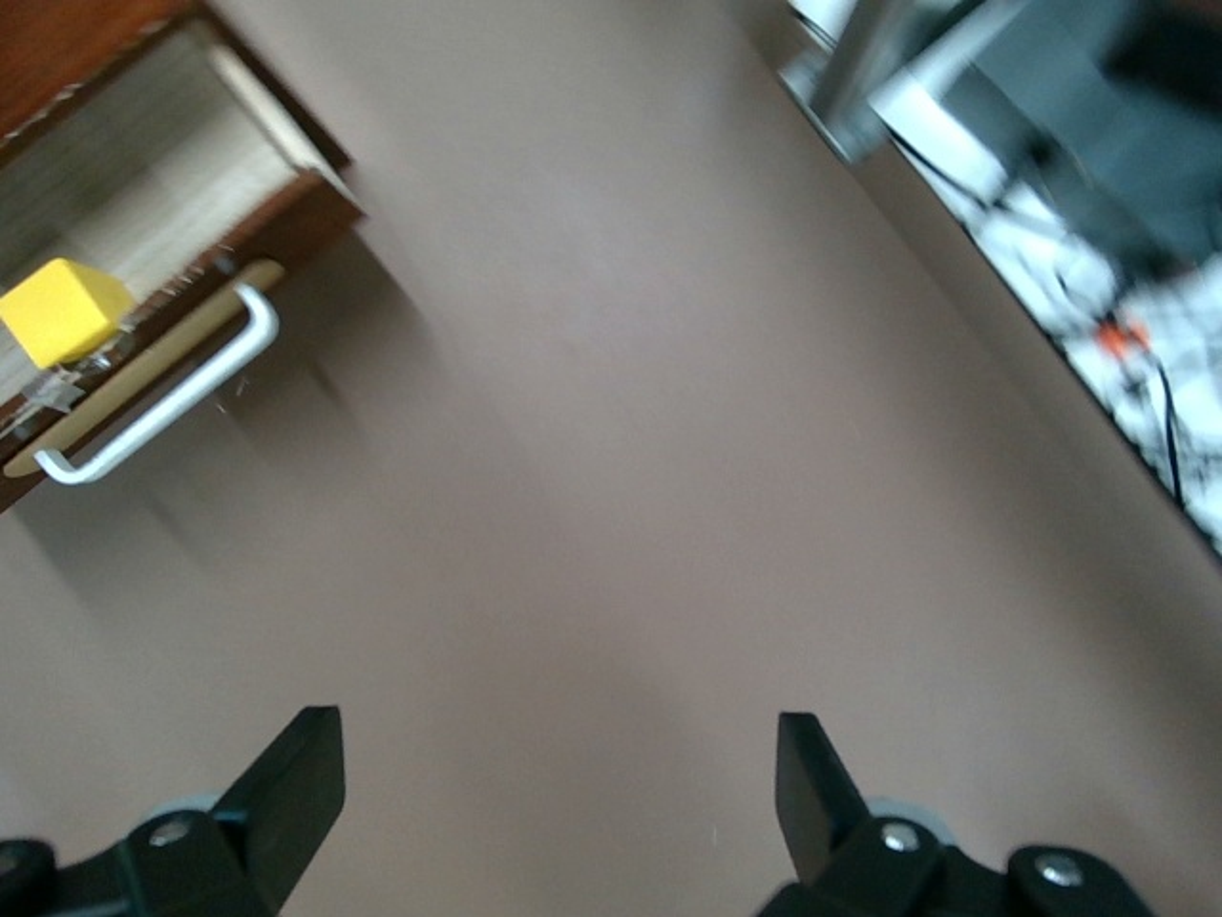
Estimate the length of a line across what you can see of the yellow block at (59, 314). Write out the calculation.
Real span ≈ 6.3 cm
Edges: (21, 343), (109, 277)
Span in the image = √((109 - 21)² + (343 - 277)²) = 110 px
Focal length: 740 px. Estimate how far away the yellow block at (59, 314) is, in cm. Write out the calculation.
Distance = focal length × real span / span in the image = 740 × 6.3 / 110 = 42.4 cm
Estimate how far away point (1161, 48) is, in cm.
42.4
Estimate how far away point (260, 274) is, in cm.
45.2
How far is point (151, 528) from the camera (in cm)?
59.5
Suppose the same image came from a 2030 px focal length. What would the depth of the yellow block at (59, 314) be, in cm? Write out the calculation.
Distance = focal length × real span / span in the image = 2030 × 6.3 / 110 = 116.3 cm
